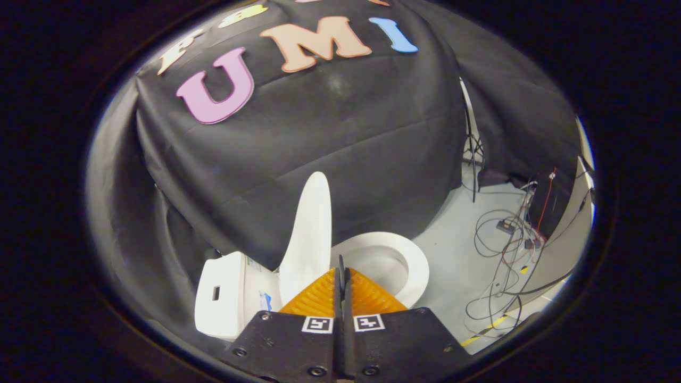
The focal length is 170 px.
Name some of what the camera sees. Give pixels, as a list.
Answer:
- toilet lid (308, 234)

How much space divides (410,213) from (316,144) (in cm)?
46.8

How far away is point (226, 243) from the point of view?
0.52 metres

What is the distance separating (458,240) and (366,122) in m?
0.61

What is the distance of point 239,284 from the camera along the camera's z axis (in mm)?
372

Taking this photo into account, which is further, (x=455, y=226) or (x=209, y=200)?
(x=455, y=226)

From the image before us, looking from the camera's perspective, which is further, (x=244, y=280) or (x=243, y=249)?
(x=243, y=249)

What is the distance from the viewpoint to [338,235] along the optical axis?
62.5 cm

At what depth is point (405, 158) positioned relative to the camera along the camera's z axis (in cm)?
55.5

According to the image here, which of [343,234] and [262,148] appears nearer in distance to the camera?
[262,148]

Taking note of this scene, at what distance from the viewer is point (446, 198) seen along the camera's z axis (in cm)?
75.6

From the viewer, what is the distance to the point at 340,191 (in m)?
0.54

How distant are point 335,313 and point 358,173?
48.8 cm

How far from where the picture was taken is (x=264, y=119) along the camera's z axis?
1.237ft

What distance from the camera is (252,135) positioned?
389mm

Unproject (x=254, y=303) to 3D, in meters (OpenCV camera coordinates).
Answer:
(-0.273, 0.371, 0.355)

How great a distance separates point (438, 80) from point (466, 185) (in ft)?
2.05

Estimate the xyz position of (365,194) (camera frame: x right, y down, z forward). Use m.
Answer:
(0.068, -0.005, 0.574)
